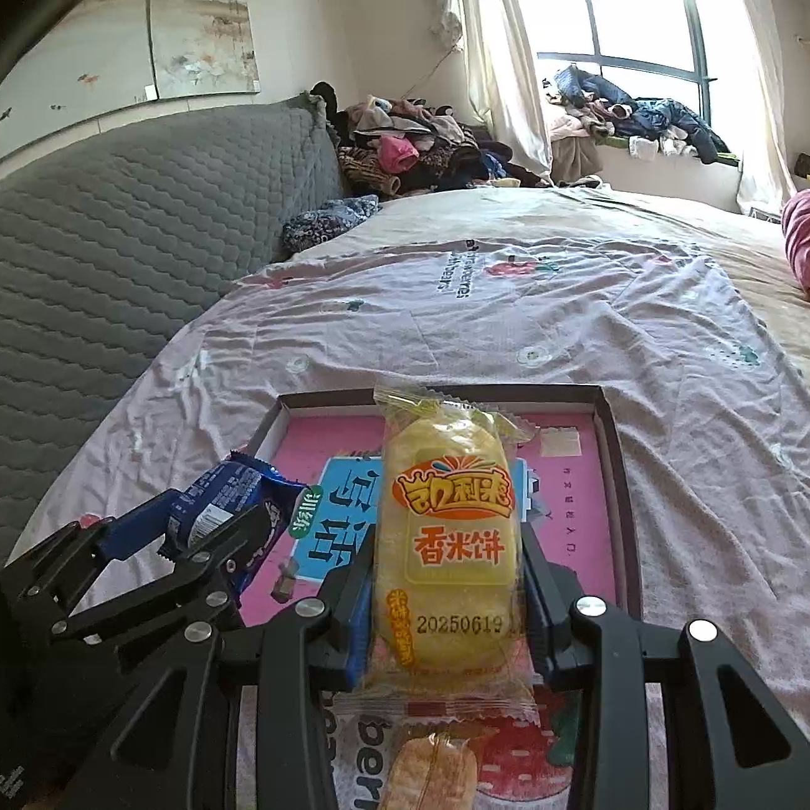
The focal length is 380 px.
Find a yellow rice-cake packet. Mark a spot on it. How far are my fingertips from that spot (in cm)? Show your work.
Where the fingertips would meet: pixel (455, 541), depth ≈ 12.9 cm
Yellow rice-cake packet: pixel (447, 617), depth ≈ 8.3 cm
Ahead = object depth − fingertip depth = 8.3 − 12.9 = -4.6 cm
Right of the fingertips ≈ -0.2 cm
Down from the fingertips ≈ 0.6 cm
Distance = √(ahead² + right² + down²) = √((-4.6)² + (-0.2)² + 0.6²) = 4.6 cm
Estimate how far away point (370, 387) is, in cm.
36.8
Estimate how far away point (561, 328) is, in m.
0.399
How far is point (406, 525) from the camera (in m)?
0.098
